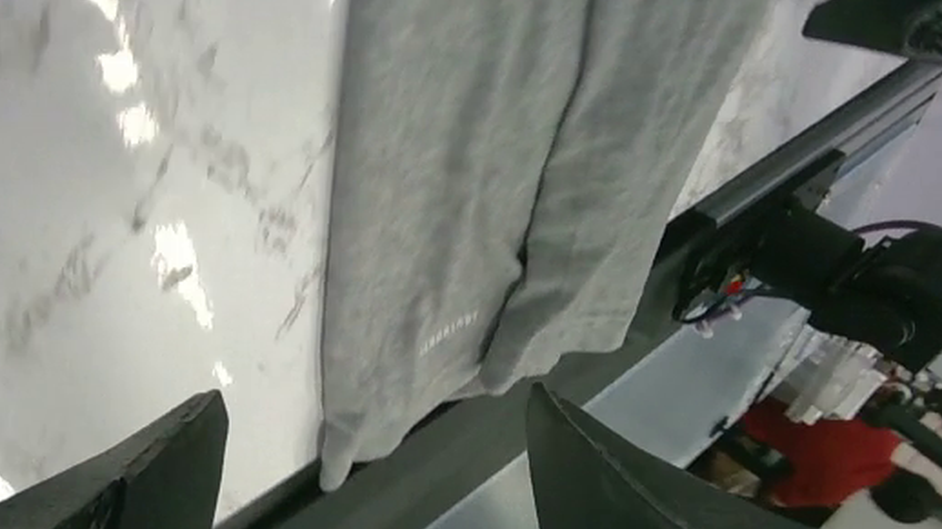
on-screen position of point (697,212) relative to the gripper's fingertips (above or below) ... Above.
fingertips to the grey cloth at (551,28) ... 6.7 in.
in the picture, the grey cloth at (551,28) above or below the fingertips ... Above.
